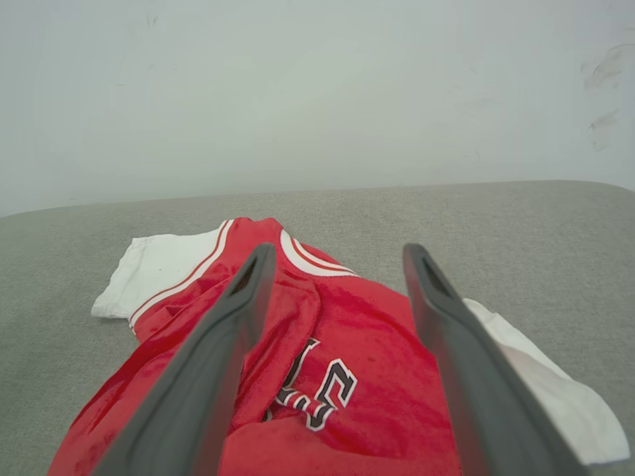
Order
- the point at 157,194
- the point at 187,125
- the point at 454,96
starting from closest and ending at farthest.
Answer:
the point at 454,96 → the point at 187,125 → the point at 157,194

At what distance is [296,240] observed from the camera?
34.0 centimetres

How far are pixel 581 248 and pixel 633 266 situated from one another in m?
0.044

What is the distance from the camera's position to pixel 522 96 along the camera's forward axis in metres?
0.517

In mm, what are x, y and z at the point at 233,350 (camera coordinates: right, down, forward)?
(-19, 25, 75)

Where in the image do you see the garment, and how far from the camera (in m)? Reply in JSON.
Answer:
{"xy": [336, 343], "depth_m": 0.236}

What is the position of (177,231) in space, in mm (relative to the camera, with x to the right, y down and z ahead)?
(-182, -9, 430)

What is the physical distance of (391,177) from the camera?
635 mm

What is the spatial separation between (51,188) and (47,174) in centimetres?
3.7

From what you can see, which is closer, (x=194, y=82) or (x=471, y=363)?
(x=471, y=363)

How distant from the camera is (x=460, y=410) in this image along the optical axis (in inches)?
2.57

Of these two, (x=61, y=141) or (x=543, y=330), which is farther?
(x=61, y=141)

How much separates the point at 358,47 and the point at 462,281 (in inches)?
16.56

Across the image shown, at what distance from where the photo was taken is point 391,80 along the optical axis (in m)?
0.535

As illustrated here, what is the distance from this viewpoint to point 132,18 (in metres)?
0.537

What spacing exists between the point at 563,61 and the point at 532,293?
441 mm

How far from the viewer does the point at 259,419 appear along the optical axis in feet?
0.660

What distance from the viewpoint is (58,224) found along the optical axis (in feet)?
1.690
